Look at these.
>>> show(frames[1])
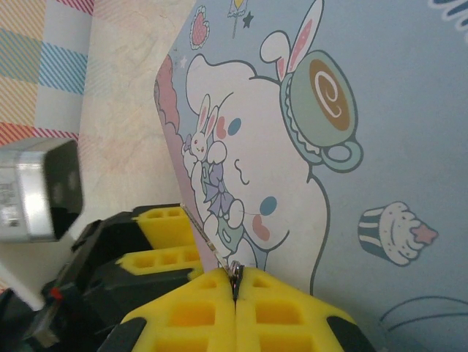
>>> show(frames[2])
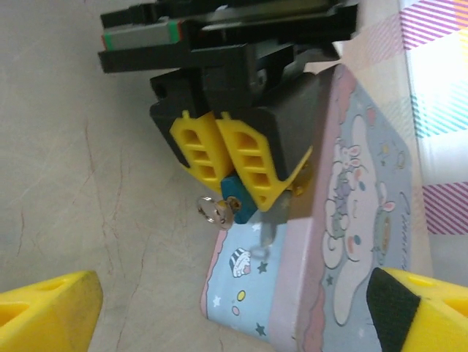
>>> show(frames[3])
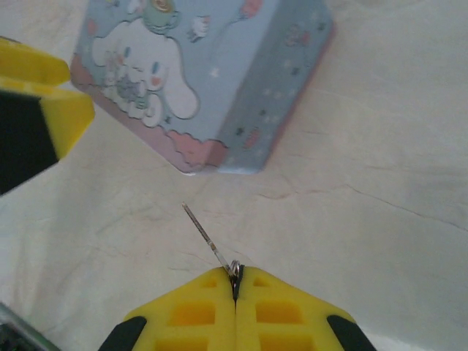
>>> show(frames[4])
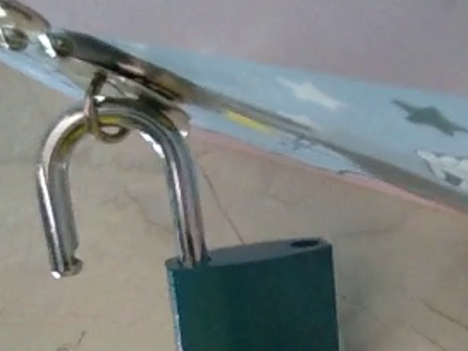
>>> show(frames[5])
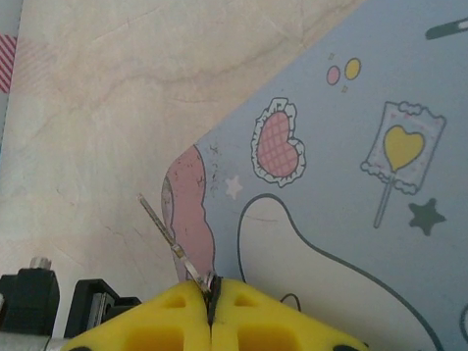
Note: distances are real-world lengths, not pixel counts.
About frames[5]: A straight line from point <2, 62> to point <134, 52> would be 393 millimeters long.
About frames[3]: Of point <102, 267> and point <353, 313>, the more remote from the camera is point <102, 267>.
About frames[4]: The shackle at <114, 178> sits 162 millimeters from the camera.
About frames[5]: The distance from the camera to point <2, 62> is 546 millimeters.
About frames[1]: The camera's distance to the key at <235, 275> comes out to 85 millimeters.
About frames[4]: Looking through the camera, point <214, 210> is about 138 millimeters away.
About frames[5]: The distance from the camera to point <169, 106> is 246 millimeters.
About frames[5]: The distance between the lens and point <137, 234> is 268 millimeters.
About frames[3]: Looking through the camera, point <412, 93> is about 167 millimeters away.
